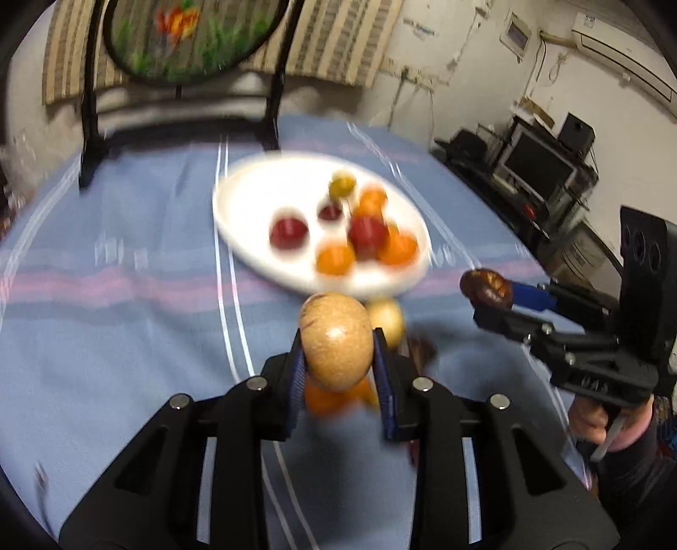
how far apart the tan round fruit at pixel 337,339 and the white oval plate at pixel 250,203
I'd say 9.3 in.

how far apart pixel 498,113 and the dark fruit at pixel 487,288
I'd say 65.4 in.

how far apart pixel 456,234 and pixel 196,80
I'd say 19.1 in.

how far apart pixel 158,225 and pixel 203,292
I'd say 4.4 in.

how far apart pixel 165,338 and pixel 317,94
I'd say 43.6 in.

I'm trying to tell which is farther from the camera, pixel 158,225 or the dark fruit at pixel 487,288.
It's pixel 158,225.

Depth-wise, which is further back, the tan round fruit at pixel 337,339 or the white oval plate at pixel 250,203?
The white oval plate, by depth.

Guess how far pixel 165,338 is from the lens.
Roughly 6.3 in.

